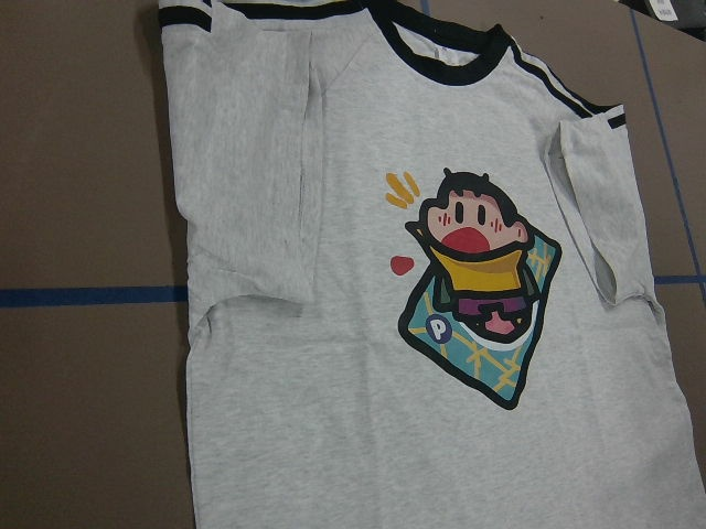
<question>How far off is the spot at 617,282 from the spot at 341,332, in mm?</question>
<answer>324</answer>
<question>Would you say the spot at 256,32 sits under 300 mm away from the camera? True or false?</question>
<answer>false</answer>
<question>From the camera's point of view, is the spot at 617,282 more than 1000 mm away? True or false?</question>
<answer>false</answer>
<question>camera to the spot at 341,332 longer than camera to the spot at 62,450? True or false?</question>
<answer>true</answer>
